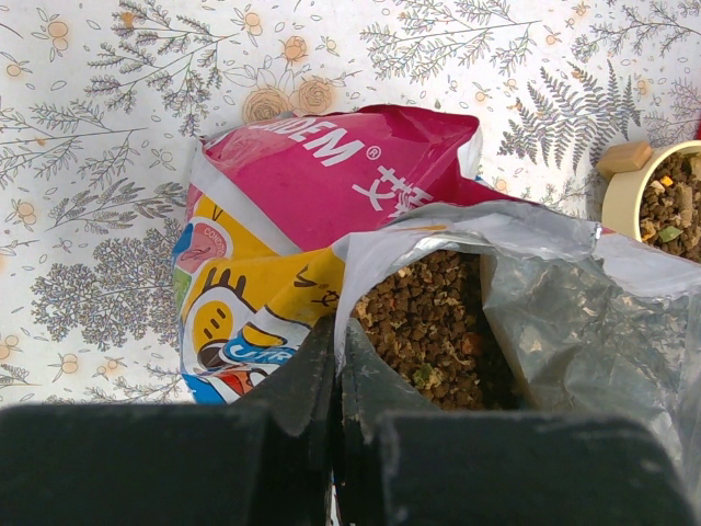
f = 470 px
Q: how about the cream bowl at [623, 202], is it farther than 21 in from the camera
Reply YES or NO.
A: NO
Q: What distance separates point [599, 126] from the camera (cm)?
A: It's about 44.6 cm away.
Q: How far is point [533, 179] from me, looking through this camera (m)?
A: Around 0.433 m.
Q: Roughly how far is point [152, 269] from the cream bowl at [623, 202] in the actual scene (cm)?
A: About 39.7 cm apart.
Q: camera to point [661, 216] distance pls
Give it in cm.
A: Approximately 41.1 cm.
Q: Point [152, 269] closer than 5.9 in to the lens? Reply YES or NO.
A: NO
